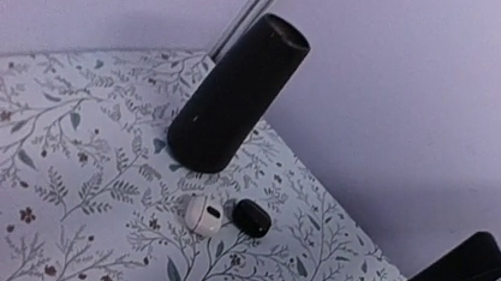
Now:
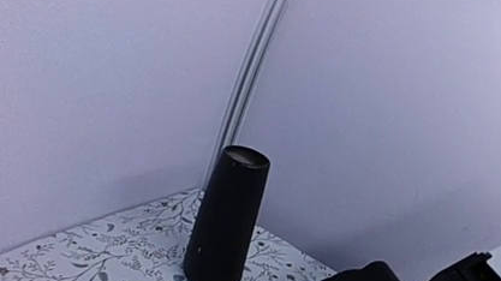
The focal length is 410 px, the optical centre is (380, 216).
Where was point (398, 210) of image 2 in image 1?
[411, 147]
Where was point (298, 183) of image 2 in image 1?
[315, 81]
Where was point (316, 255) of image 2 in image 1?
[307, 162]
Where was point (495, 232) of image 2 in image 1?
[500, 205]
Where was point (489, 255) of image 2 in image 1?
moved
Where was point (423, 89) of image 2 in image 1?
[485, 35]
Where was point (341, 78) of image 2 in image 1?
out of view
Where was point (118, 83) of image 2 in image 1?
out of view
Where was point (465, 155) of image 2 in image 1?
out of view
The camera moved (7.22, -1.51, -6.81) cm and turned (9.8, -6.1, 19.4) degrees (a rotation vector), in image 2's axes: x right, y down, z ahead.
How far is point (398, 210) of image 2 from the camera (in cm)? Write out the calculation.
In image 1: (411, 147)
Lens distortion: small
Corrected for the turn = (411, 147) rotated by (-9.8, 6.1, -19.4) degrees = (441, 202)
Shift in x = 441 − 398 = 43 px
Pixels from centre = 441 − 380 = 61 px
Depth = (focal length × move right − pixels from centre × move ahead) ÷ shift = (410 × 7.22 − 61 × (-6.81)) ÷ 43 = (2960.2 − (-415.41)) ÷ 43 = 3375.61 ÷ 43 = 78.5 cm
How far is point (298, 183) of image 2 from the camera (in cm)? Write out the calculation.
In image 1: (315, 81)
Lens distortion: too large to triangulate
Depth ≈ 83.9 cm
